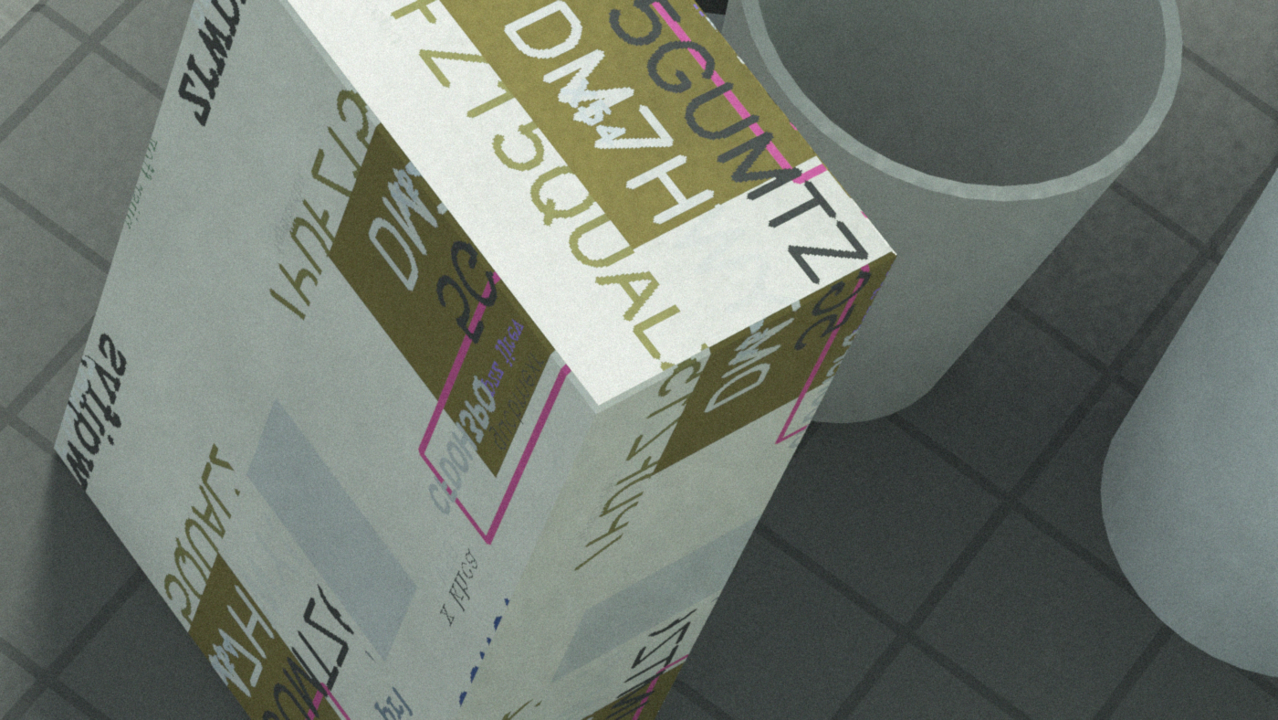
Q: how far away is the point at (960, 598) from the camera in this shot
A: Roughly 1042 millimetres from the viewpoint.
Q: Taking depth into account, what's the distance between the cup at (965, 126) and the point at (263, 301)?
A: I'd say 185 millimetres.
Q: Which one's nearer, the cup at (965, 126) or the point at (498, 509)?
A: Closer: the point at (498, 509)
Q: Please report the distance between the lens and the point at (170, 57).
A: Roughly 1062 millimetres from the viewpoint.
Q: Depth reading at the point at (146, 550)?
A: Close to 998 millimetres.
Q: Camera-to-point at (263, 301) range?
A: 923 millimetres.
